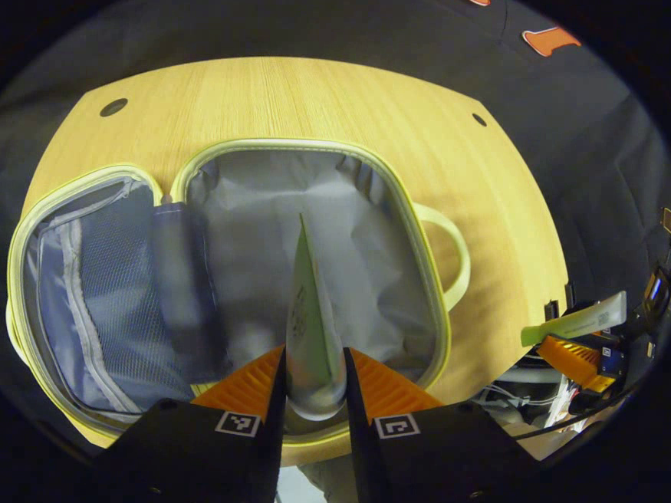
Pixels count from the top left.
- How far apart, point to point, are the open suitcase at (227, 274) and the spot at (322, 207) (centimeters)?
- 13.7 cm
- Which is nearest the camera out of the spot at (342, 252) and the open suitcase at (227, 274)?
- the open suitcase at (227, 274)
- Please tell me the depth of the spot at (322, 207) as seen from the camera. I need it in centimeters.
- 28.2 cm
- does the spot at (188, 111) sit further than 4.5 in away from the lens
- yes
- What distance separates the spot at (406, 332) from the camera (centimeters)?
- 25.4 cm
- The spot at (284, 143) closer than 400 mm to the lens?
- yes
